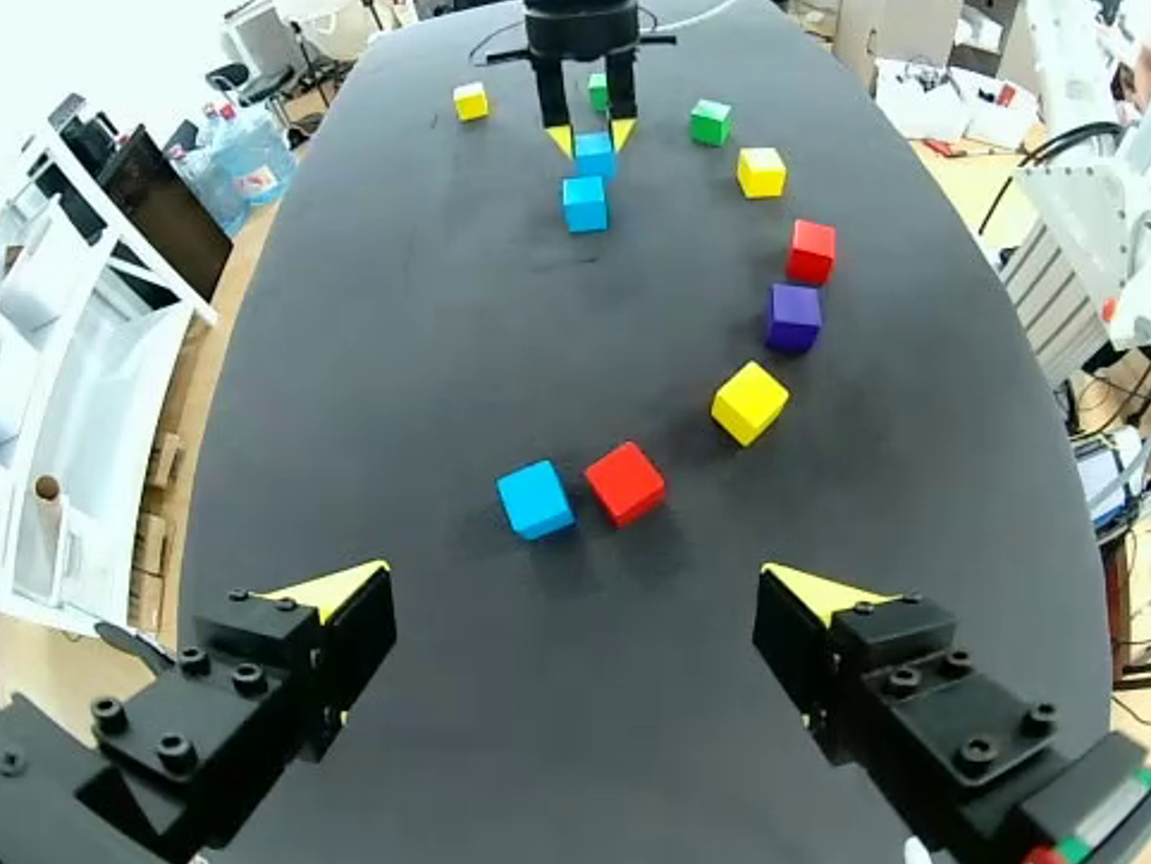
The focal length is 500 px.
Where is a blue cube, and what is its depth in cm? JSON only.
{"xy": [536, 502], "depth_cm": 25.3}
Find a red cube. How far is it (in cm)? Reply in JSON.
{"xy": [626, 483], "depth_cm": 25.1}
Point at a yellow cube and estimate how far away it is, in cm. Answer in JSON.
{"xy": [748, 402], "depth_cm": 26.1}
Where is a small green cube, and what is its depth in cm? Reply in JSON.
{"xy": [710, 115], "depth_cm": 38.7}
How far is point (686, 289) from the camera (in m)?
0.34
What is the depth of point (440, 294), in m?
0.37
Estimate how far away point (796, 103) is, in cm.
43.5
